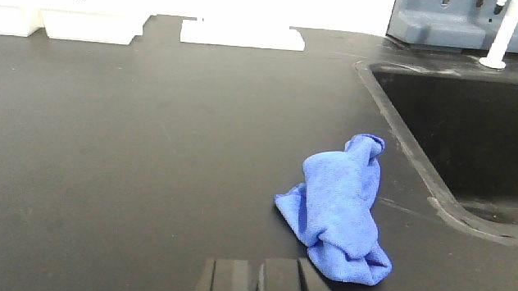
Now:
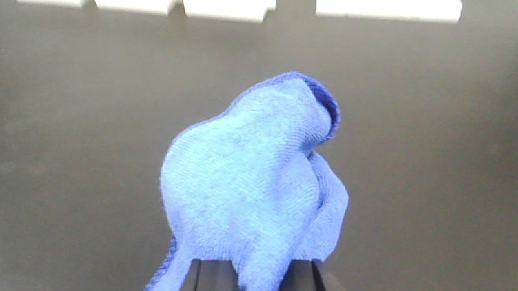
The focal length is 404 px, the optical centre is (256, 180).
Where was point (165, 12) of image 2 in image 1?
[25, 33]
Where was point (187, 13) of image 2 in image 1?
[49, 34]
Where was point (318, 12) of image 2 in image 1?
[183, 38]
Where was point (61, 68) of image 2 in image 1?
out of view
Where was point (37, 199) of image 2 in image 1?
out of view
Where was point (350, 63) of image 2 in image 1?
[214, 73]
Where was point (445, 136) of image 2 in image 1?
[300, 120]
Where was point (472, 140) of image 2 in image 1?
[322, 121]
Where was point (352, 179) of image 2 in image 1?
[219, 152]
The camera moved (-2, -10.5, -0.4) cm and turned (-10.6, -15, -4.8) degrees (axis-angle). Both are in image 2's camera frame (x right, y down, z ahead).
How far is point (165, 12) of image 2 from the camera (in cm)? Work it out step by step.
In image 1: (25, 33)
Lens distortion: small
Without the rotation = (25, 33) rotated by (10.6, 15, 4.8) degrees = (151, -53)
Disparity in y = -53 - 12 = -65 px
Pixels from centre = -53 - 180 = -233 px
Depth = (focal length * move down - pixels from centre * move ahead) / disparity = (404 * (-10.5) - (-233) * (-0.4)) / (-65) = (-4242 - 93.2) / (-65) = -4335.2 / (-65) = 66.7 cm
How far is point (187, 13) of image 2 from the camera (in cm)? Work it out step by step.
In image 1: (49, 34)
Lens distortion: small
Without the rotation = (49, 34) rotated by (10.6, 15, 4.8) degrees = (173, -52)
Disparity in y = -52 - 13 = -65 px
Pixels from centre = -52 - 180 = -232 px
Depth = (focal length * move down - pixels from centre * move ahead) / disparity = (404 * (-10.5) - (-232) * (-0.4)) / (-65) = (-4242 - 92.8) / (-65) = -4334.8 / (-65) = 66.7 cm
